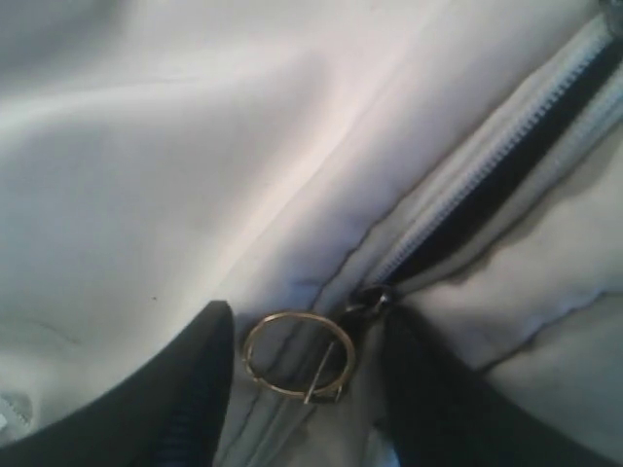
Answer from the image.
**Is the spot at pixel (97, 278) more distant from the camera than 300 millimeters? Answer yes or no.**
no

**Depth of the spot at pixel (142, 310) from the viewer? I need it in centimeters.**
Roughly 16.4 centimeters from the viewpoint.

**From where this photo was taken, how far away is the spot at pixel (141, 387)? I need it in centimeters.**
About 7.8 centimeters from the camera.

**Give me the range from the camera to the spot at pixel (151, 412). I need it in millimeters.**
The spot at pixel (151, 412) sits about 71 millimeters away.

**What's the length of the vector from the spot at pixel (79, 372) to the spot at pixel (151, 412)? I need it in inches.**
The distance is about 4.6 inches.

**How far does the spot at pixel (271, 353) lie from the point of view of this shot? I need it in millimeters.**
Depth: 125 millimeters.

